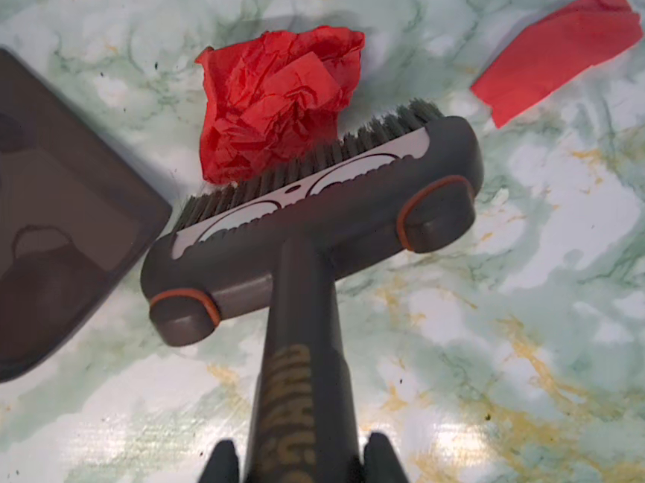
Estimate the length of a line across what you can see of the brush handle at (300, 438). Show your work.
Actual size ≈ 1.8 cm
Edges: (250, 439), (357, 437)
Size in the image = √((357 − 250)² + (439 − 437)²) = 107 px
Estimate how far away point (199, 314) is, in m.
0.164
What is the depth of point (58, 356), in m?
0.313
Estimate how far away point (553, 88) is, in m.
0.272
